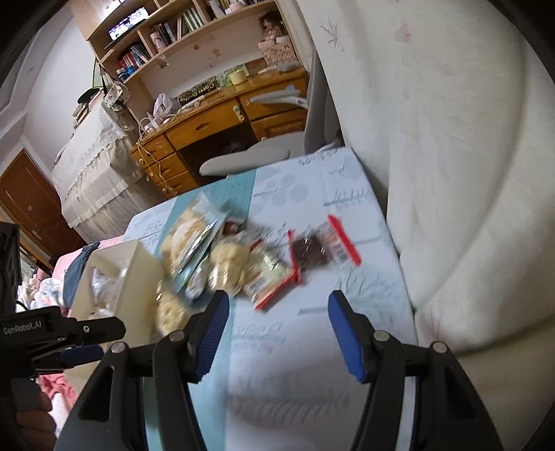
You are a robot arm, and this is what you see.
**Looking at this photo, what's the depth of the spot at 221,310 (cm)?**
10.6

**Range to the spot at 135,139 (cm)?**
116.8

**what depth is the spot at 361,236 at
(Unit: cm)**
27.6

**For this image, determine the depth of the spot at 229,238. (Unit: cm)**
28.8

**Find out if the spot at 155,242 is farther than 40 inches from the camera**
No

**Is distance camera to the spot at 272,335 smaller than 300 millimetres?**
Yes

